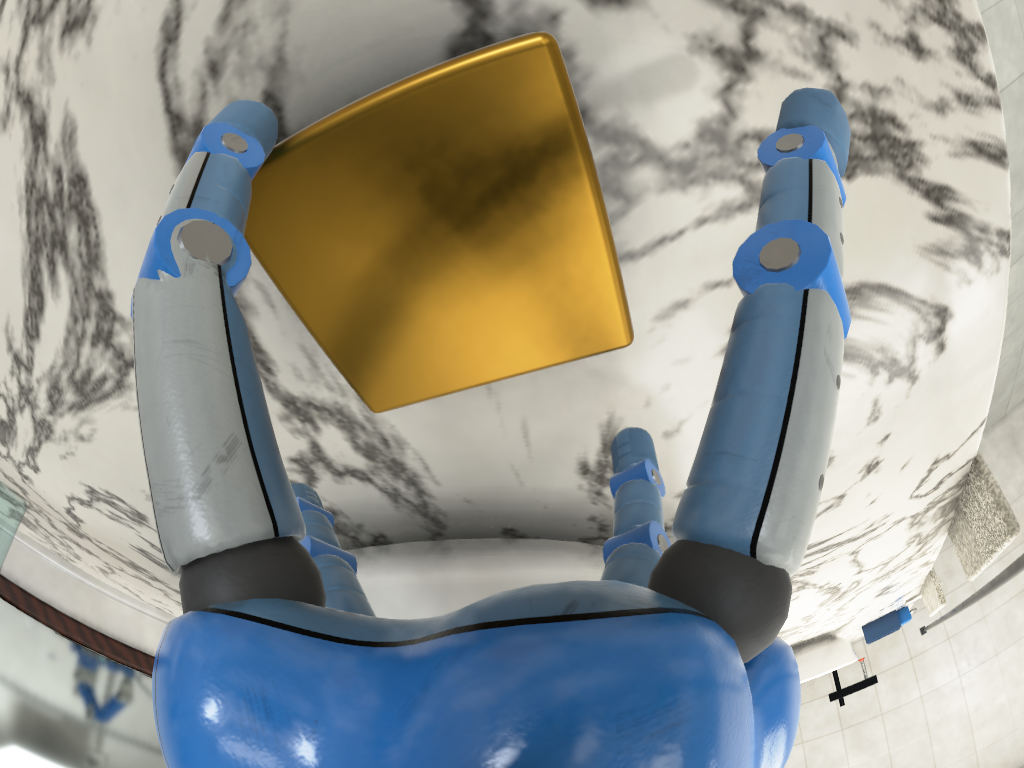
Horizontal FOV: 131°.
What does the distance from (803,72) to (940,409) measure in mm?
305

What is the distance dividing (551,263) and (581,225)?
1.4 centimetres

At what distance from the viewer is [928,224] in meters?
0.14

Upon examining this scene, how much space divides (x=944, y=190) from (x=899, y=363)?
0.382 feet

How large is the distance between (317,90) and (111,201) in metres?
0.11

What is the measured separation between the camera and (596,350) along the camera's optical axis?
0.14 metres

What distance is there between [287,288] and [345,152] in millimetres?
47

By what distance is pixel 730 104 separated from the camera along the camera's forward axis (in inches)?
4.59

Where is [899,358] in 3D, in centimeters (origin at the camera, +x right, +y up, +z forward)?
(23.6, 1.6, 20.0)

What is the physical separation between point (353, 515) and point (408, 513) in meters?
0.04

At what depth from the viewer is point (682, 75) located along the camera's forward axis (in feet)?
0.36

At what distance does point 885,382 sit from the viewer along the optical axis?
0.702 ft

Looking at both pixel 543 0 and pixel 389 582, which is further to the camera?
pixel 389 582

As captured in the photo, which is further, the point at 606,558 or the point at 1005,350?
the point at 1005,350

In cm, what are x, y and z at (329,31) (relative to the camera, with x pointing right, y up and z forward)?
(-5.5, 10.7, 9.8)

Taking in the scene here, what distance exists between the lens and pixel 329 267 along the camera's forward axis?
0.12 meters

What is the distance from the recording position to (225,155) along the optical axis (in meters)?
0.07

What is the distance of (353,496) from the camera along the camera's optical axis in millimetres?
273

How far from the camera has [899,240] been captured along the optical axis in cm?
14.7

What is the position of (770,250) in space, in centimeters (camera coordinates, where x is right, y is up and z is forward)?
(4.1, 2.1, 6.0)

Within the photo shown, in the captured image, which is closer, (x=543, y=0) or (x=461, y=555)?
(x=543, y=0)

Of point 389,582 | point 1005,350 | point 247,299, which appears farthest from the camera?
point 1005,350

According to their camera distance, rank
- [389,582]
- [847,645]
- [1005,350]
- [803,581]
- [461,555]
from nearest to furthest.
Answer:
1. [389,582]
2. [461,555]
3. [803,581]
4. [847,645]
5. [1005,350]
